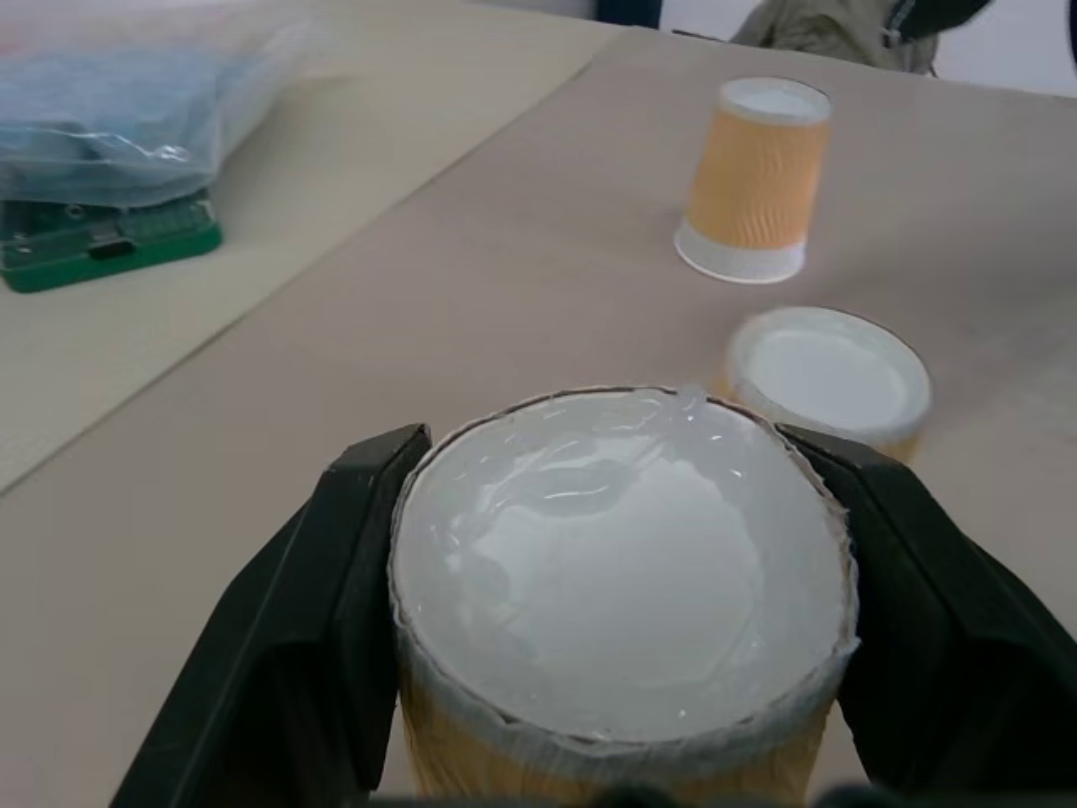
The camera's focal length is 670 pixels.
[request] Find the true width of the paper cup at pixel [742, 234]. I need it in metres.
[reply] 0.058 meters.
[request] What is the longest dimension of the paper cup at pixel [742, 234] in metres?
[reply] 0.100 meters.
